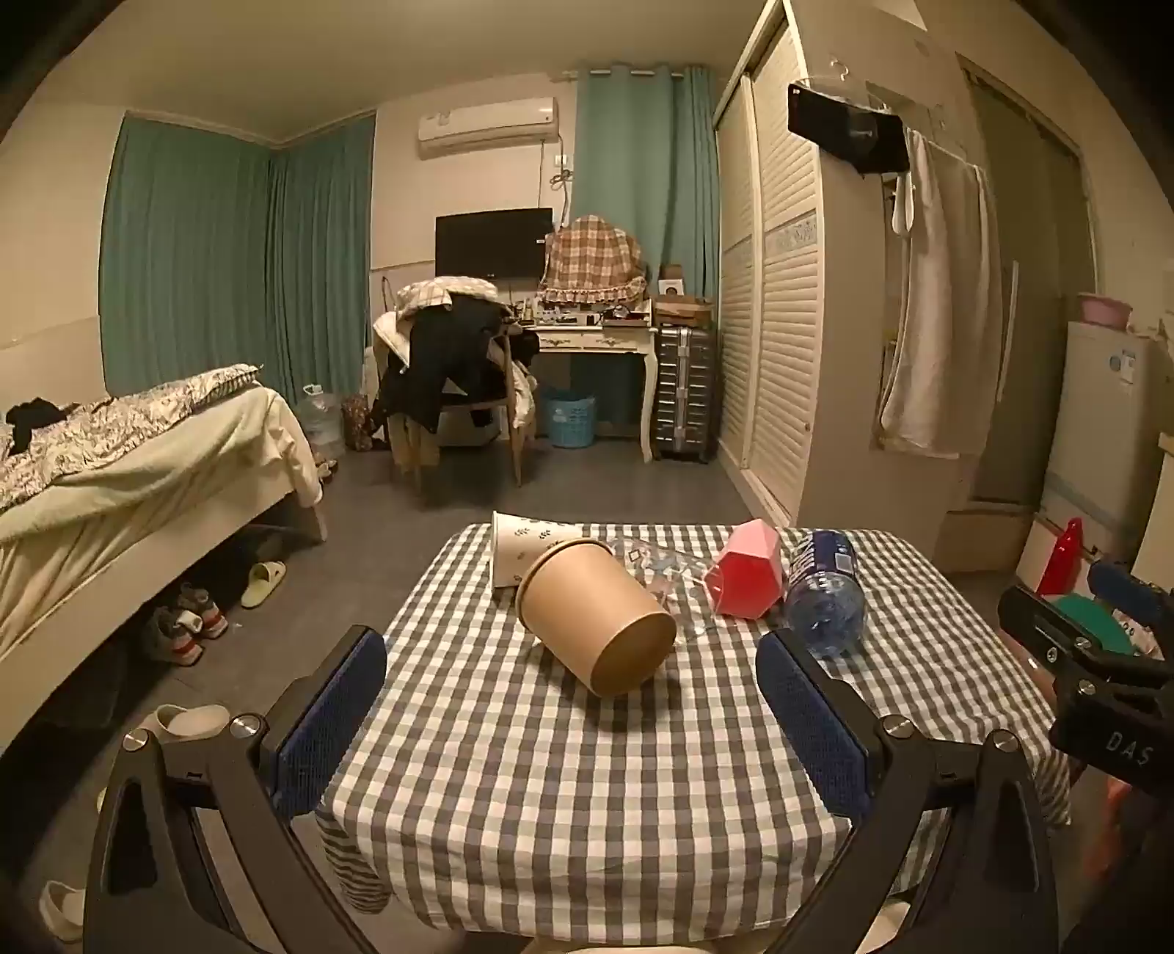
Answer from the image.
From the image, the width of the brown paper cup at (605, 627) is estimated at 0.07 meters.
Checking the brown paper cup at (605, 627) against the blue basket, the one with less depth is the brown paper cup.
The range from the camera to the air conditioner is 1.91 meters.
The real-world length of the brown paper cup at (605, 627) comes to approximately 0.11 meters.
